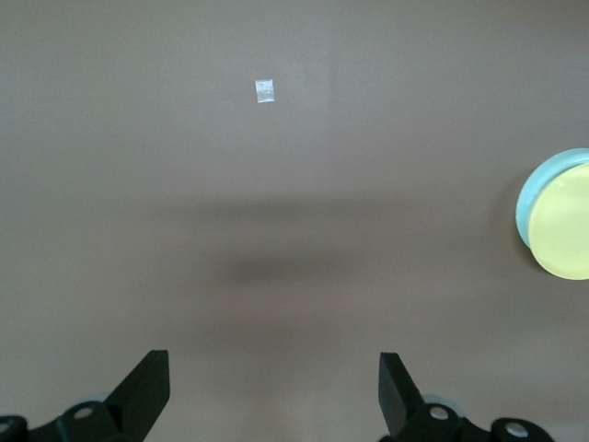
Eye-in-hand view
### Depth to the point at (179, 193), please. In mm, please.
~538 millimetres

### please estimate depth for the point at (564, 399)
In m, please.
~0.659 metres

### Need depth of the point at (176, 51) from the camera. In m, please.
~0.489 metres

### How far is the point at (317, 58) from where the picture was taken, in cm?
~49.8 centimetres

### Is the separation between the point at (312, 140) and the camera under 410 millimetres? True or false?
false

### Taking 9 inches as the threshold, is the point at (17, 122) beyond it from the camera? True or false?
true

